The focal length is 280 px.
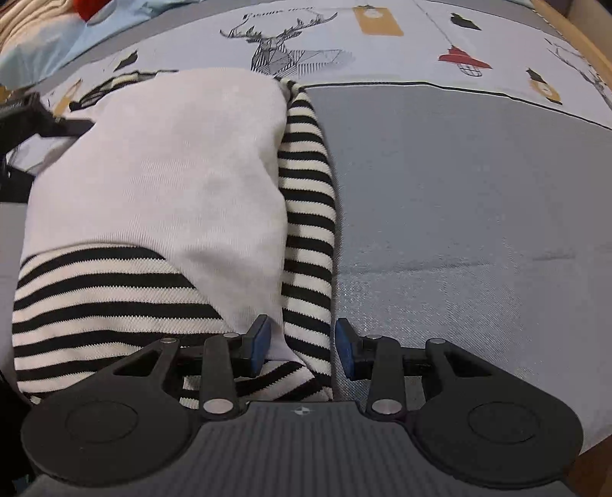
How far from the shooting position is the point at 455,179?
20.7 cm

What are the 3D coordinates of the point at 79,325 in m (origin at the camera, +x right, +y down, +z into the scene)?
(-0.121, 0.037, 0.116)

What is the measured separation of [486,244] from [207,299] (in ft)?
0.644

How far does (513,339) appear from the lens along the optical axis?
16.0cm

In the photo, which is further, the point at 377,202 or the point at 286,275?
the point at 377,202

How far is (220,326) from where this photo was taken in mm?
134

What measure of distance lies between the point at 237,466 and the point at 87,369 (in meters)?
0.129

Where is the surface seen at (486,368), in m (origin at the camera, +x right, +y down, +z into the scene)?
(0.054, 0.033, 0.067)

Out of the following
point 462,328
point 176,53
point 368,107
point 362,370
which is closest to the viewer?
point 362,370

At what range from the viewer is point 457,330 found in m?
0.170

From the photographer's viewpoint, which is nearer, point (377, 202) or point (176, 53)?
point (377, 202)

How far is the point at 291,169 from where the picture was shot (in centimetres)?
20.4

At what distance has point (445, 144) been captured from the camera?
8.66 inches

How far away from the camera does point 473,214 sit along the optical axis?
0.196m

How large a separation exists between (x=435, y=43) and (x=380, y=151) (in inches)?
9.35

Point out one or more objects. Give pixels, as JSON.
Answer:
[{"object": "white panel", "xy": [172, 161]}]

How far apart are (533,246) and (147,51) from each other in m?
0.639

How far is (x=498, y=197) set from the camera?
197mm
